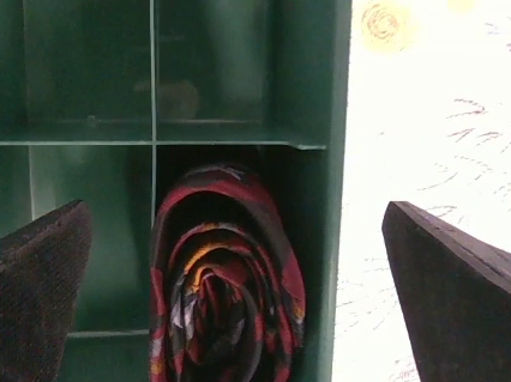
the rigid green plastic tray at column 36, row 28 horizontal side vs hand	left
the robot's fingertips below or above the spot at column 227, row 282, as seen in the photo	above
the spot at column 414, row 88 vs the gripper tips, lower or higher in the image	higher
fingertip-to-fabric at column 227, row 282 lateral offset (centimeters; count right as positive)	-0.5
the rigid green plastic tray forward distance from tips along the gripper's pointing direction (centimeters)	11.2
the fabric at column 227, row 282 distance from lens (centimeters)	20.4
